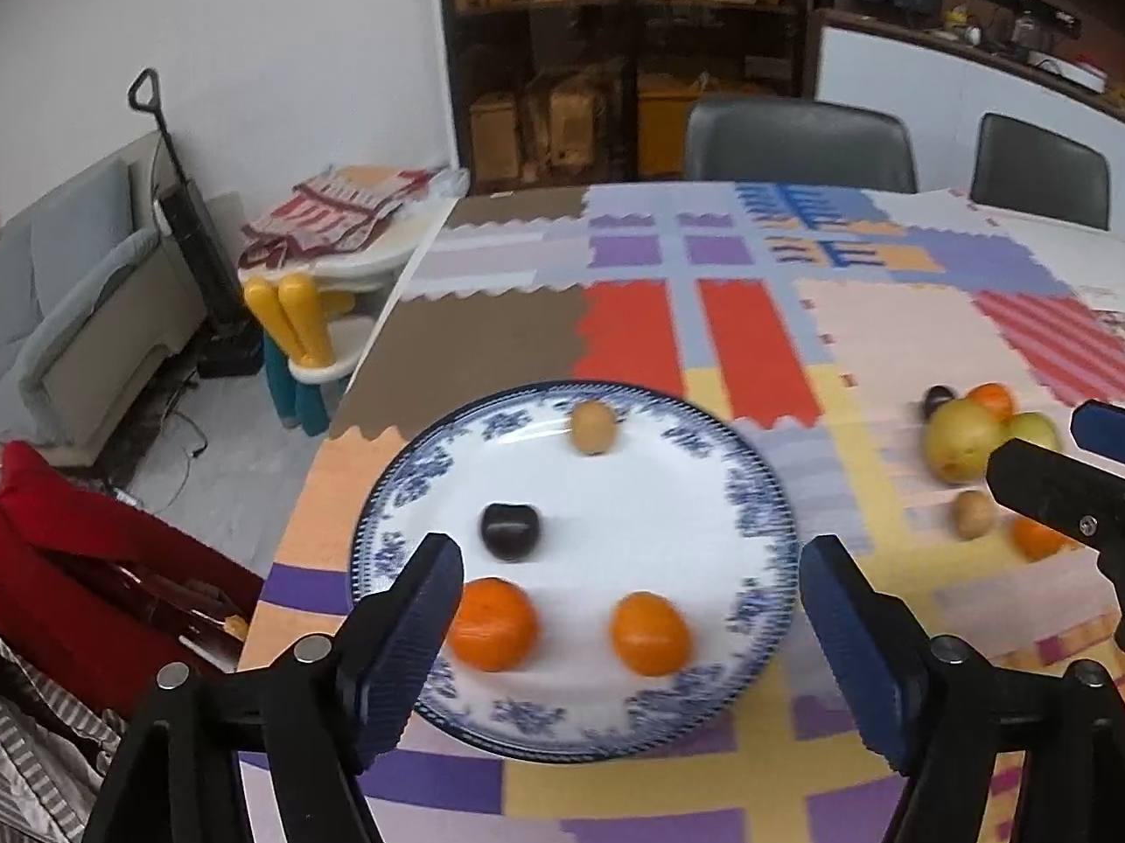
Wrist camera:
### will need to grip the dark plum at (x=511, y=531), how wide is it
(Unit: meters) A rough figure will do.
I'd say 0.03 m.

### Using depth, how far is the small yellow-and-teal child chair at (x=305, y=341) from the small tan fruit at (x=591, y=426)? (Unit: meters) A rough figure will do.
1.09 m or so.

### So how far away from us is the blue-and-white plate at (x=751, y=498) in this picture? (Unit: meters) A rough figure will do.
Roughly 0.27 m from the viewpoint.

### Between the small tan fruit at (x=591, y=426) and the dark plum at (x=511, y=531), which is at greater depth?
The small tan fruit, I'd say.

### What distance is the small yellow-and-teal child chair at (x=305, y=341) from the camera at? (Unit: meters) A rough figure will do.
Maybe 1.08 m.

